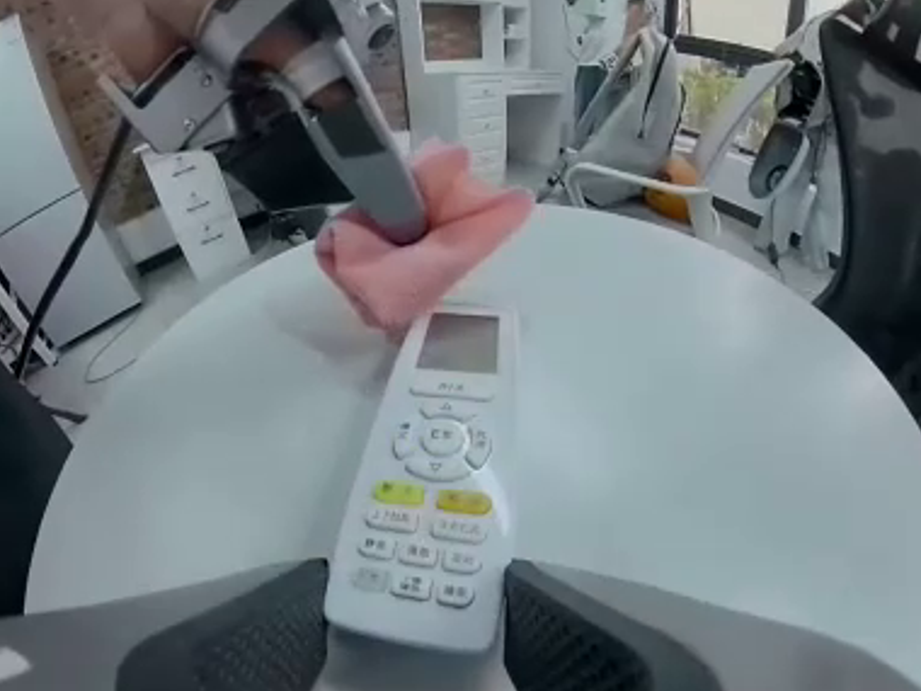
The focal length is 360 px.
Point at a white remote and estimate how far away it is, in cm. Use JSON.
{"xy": [420, 558], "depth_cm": 10.4}
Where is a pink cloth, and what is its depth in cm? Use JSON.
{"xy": [389, 282], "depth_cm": 16.6}
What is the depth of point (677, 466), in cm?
12.6
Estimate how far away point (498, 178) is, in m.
2.299
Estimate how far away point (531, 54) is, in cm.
214.6
